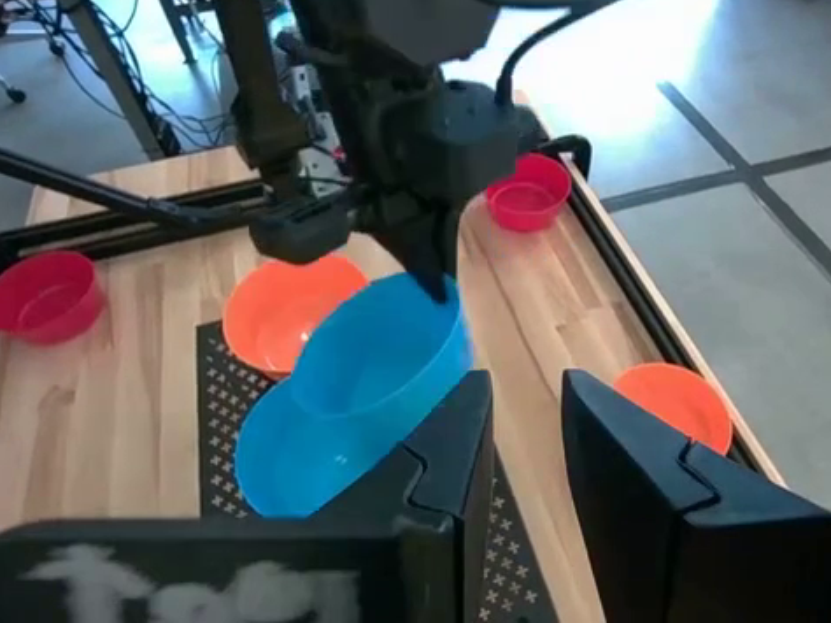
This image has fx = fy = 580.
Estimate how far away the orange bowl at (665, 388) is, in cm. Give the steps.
True size ≈ 10.7 cm
Edge pixels: (633, 368), (731, 430)
Size in the image = √((731 − 633)² + (430 − 368)²) = 116 px
Depth = focal length × true size / size in the image = 580 × 10.7 / 116 = 53.5 cm
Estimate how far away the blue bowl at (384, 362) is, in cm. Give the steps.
True size ≈ 19.8 cm
Edge pixels: (247, 497), (455, 288)
Size in the image = √((455 − 247)² + (497 − 288)²) = 295 px
Depth = focal length × true size / size in the image = 580 × 19.8 / 295 = 38.9 cm
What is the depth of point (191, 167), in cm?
85.2
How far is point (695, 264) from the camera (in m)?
1.83
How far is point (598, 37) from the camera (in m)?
2.80
